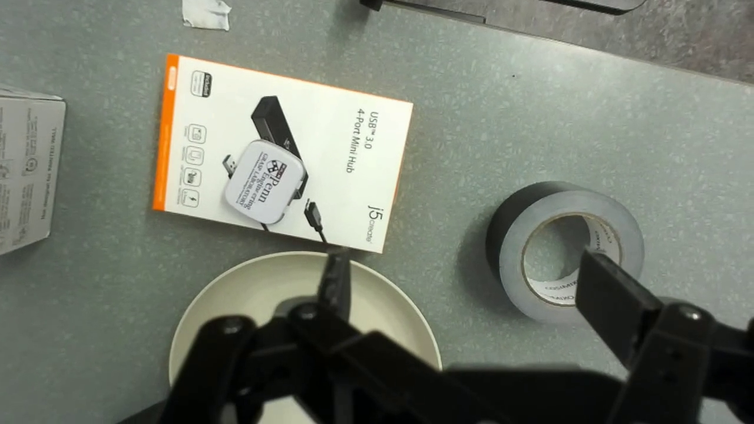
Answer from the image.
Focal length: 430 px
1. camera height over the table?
392 mm
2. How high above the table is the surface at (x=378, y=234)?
44 mm
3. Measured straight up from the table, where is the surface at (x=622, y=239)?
53 mm
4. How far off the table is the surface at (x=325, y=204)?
44 mm
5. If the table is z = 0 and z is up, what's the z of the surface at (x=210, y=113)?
44 mm
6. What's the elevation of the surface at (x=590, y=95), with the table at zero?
0 mm
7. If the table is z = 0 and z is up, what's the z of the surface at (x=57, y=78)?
0 mm
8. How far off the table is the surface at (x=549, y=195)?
51 mm
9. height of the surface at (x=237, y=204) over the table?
58 mm
